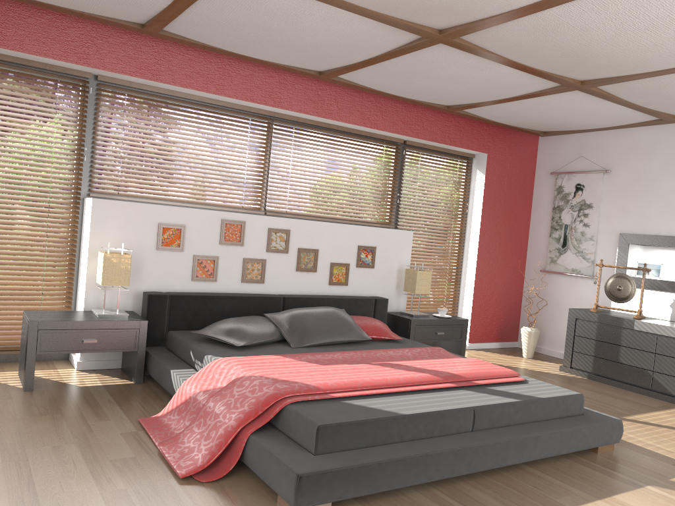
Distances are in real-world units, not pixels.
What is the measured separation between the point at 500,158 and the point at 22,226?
15.2 feet

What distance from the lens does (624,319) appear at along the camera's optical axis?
16.7 feet

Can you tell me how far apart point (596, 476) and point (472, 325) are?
11.0 ft

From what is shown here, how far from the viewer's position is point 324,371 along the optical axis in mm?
3185

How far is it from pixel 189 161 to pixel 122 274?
3.90 feet

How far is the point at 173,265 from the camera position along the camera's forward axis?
14.4 ft

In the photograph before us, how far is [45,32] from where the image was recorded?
389cm

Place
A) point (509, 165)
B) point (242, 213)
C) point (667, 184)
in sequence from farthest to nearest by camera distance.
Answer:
point (509, 165)
point (667, 184)
point (242, 213)

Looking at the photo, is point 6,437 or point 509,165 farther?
point 509,165

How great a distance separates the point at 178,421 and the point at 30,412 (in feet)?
2.77

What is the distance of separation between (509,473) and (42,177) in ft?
11.8

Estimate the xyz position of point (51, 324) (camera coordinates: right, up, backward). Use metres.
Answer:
(-1.74, -0.43, -3.55)

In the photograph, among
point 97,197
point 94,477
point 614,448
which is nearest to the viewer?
point 94,477

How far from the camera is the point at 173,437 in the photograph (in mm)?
2857

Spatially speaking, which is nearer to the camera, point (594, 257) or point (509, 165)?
point (594, 257)

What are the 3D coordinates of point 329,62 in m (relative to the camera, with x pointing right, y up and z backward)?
(-0.06, 1.40, -4.30)

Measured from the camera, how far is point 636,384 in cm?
497

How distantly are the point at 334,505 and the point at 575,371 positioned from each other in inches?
148

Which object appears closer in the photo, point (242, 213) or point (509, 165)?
point (242, 213)

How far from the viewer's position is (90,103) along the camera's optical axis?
4263mm

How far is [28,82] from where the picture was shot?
407cm

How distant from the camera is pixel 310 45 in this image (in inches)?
151

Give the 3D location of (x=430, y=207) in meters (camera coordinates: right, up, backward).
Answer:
(0.97, 0.47, -6.07)
